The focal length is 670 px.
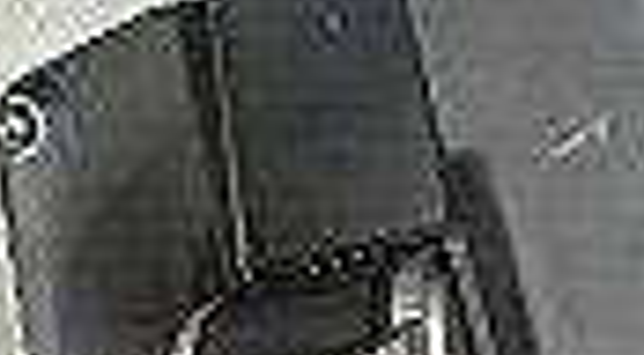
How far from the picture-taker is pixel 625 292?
35.9 centimetres

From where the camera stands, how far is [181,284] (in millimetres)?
519

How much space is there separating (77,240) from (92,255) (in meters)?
0.019

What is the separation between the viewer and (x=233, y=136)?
0.542 meters

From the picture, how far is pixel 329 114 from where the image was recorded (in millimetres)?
502

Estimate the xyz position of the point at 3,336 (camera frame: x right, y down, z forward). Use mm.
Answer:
(-484, 244, 1078)

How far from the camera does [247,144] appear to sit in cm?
53.7

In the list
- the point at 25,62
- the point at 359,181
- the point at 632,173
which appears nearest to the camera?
the point at 632,173

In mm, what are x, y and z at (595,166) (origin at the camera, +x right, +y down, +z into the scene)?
(158, -6, 373)

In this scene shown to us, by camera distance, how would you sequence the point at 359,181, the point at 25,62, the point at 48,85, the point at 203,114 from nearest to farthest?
the point at 359,181, the point at 203,114, the point at 48,85, the point at 25,62

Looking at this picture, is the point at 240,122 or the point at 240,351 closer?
the point at 240,351

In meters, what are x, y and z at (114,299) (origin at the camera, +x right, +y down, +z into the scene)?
(-0.161, 0.096, 0.544)

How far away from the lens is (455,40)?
1.370 feet

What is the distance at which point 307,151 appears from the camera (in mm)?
510

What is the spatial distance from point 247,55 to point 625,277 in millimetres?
332

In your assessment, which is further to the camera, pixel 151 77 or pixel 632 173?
pixel 151 77

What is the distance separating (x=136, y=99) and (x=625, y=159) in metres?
0.369

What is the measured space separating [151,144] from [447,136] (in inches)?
9.60

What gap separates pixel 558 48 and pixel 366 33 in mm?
151

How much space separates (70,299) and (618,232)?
42.3 cm

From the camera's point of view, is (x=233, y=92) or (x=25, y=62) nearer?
(x=233, y=92)

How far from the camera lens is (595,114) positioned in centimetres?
37.5

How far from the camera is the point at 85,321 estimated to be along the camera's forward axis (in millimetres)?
554
